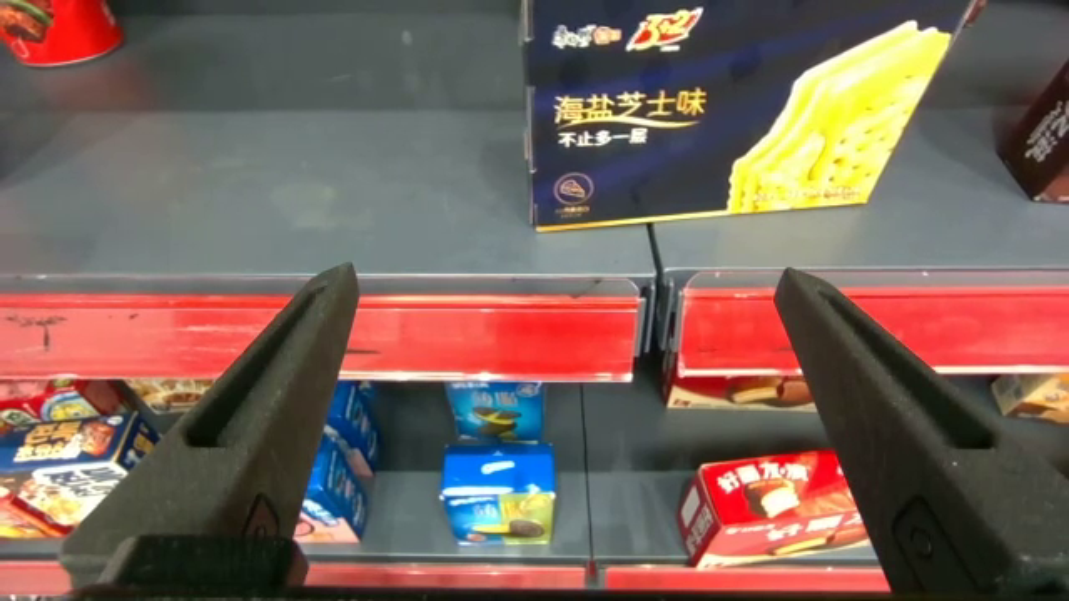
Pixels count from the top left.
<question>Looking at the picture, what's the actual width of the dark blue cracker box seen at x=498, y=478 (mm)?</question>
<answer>95 mm</answer>
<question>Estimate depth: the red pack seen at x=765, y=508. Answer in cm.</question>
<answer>46.2 cm</answer>
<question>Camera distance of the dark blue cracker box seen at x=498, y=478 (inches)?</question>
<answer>18.2 in</answer>
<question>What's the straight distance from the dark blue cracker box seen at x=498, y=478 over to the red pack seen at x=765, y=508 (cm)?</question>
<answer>22.8 cm</answer>
